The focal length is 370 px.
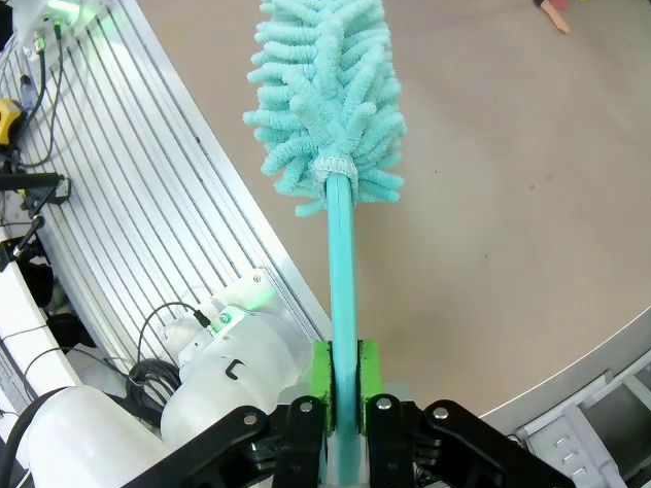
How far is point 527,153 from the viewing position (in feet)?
1.13

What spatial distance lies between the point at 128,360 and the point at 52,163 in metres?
0.42

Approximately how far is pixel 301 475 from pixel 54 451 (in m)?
0.27

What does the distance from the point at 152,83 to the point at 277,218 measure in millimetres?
362

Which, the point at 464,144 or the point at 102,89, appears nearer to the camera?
the point at 464,144

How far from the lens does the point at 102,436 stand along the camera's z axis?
23.7cm

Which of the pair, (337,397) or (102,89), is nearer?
(337,397)

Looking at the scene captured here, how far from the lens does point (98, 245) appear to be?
59.7 cm

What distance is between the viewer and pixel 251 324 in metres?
0.52

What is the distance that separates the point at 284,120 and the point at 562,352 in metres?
0.43

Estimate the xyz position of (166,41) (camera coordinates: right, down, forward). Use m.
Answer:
(-0.195, -0.250, 0.381)

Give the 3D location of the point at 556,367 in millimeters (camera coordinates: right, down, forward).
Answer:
(287, 151, 380)

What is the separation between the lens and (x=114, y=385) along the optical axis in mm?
652

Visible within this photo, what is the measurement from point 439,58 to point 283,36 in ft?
0.86

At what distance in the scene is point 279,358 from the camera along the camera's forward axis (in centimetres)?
48.7

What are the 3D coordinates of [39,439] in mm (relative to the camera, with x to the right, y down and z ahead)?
(-235, 158, 207)

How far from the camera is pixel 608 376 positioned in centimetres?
117.7

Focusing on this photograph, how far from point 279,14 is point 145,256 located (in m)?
0.53

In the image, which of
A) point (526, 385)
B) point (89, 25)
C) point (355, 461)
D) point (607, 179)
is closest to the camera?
point (355, 461)

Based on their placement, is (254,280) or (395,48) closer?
(395,48)

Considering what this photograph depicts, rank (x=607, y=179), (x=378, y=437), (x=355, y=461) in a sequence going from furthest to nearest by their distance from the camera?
(x=607, y=179) > (x=355, y=461) > (x=378, y=437)

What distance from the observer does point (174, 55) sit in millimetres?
383

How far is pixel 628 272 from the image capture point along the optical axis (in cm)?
34.5
